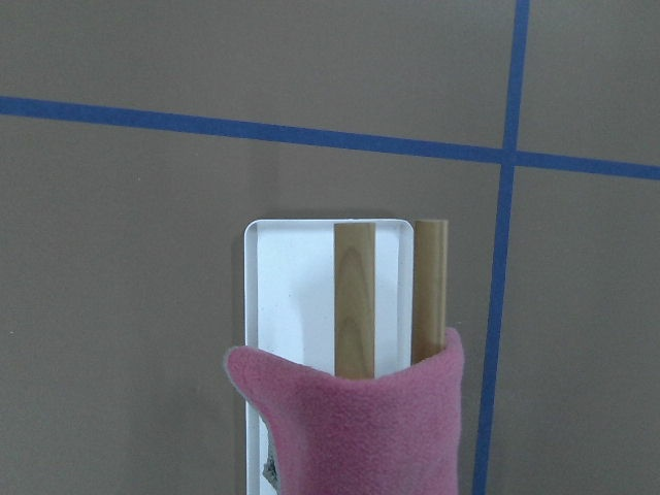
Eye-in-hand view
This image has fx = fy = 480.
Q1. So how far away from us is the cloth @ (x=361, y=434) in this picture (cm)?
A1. It's 15.5 cm away.

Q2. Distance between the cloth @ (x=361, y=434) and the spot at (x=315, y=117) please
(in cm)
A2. The distance is about 19.6 cm.

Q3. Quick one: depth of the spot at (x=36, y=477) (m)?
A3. Somewhere near 0.276 m.

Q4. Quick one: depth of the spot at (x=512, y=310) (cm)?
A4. 32.7 cm from the camera.

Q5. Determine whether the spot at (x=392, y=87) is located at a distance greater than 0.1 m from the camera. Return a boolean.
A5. true

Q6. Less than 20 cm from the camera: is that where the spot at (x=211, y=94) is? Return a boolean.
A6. false

